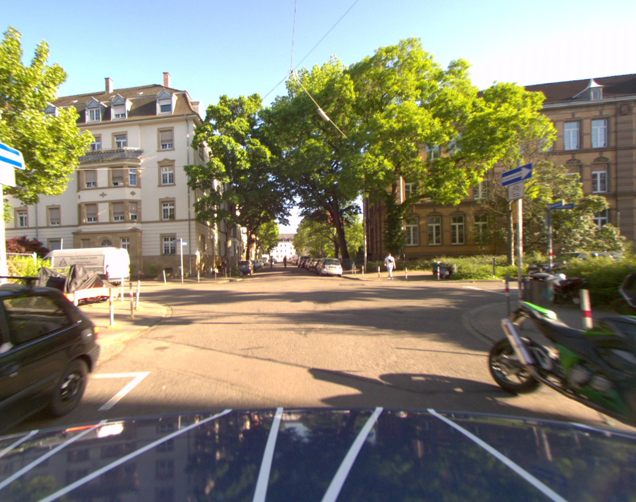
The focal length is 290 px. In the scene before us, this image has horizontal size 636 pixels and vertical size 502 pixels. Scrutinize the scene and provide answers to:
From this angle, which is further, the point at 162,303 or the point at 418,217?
the point at 418,217

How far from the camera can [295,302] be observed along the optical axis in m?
10.5

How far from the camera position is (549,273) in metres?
9.76

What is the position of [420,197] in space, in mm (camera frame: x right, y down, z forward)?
(8759, -4694, 27350)

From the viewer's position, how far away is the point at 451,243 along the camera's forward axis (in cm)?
3191

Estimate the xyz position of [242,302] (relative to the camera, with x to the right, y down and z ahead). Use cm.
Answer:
(-286, 193, 1060)

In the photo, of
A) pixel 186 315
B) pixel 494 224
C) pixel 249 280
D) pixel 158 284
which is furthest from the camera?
pixel 494 224

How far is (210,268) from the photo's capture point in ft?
94.4

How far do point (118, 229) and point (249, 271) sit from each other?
41.3 ft

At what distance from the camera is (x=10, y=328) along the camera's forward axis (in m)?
2.95

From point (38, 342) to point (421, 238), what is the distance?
3225 cm

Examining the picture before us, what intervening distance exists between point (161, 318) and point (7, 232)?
31.2 m

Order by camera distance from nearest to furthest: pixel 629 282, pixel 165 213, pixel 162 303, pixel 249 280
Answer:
pixel 629 282
pixel 162 303
pixel 249 280
pixel 165 213

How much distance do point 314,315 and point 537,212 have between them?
2462 centimetres

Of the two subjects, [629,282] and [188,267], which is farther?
[188,267]

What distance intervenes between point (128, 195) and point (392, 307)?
25.1 meters

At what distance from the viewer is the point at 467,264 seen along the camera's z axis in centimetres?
1894

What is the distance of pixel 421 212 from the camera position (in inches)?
1261

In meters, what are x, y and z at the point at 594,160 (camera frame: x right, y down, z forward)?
(25.59, -8.43, 31.58)

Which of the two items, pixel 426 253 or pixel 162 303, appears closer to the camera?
pixel 162 303

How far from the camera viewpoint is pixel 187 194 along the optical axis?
24.7 meters

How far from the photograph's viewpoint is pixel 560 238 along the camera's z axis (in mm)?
26252

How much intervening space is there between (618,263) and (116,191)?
101ft
